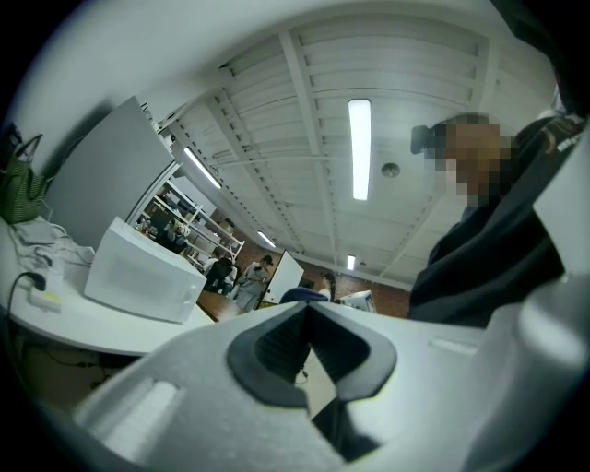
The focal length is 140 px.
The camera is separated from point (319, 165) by 1.7 metres.
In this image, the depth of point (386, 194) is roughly 1.8 metres.
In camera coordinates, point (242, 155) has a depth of 2.1 metres.
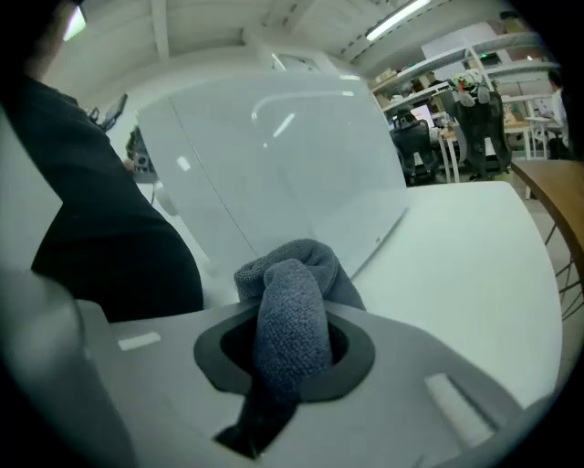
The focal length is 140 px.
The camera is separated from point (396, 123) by 1.1 metres.
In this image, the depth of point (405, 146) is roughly 1.2 metres.
